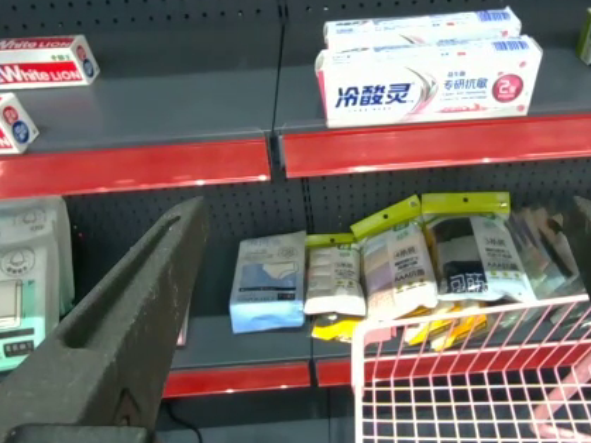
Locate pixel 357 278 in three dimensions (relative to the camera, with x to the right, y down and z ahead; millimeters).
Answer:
(111, 99, 810)

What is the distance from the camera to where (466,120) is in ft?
1.363

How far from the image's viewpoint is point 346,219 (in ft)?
2.944

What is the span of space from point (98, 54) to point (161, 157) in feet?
0.868

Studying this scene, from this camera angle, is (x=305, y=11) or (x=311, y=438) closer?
(x=305, y=11)

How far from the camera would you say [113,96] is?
0.524 meters

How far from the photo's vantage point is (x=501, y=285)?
668 mm

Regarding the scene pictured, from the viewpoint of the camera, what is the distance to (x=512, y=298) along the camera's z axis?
0.664 metres

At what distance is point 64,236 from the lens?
0.883 metres

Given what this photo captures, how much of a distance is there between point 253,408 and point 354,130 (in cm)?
85.9

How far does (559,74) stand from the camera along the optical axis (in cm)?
46.4

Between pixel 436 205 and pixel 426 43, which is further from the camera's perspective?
pixel 436 205

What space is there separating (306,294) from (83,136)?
0.436 meters

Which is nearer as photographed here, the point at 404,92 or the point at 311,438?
the point at 404,92

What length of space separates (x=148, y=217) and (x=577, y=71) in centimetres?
75.5

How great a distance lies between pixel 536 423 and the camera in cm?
72.0

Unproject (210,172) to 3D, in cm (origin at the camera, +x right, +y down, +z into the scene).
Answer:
(-7.5, -4.5, 44.4)
